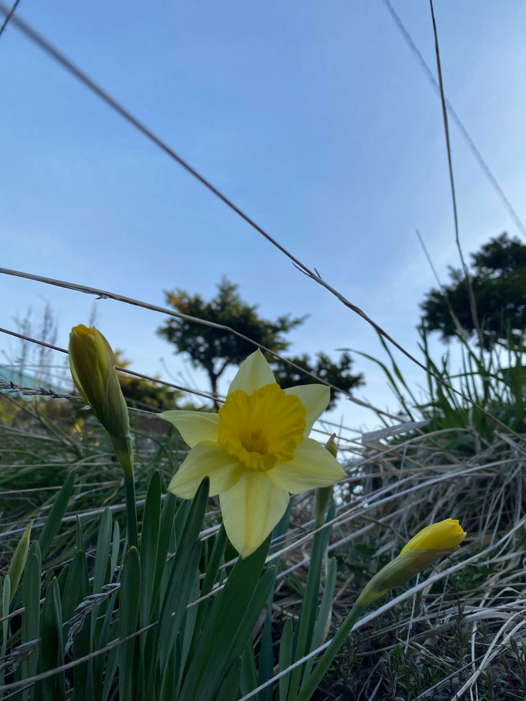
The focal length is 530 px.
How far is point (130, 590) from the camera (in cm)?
20.7
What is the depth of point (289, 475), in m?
0.233
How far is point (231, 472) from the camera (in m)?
0.229
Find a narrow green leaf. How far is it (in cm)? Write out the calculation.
Position in the image: (179, 568)
Opposite edges: (161, 668), (206, 477)
Size in the image = √((206 − 161)² + (668 − 477)²) = 196 px
Actual size ≈ 7.8 cm
Depth = focal length × actual size / size in the image = 530 × 7.8 / 196 = 21.1 cm
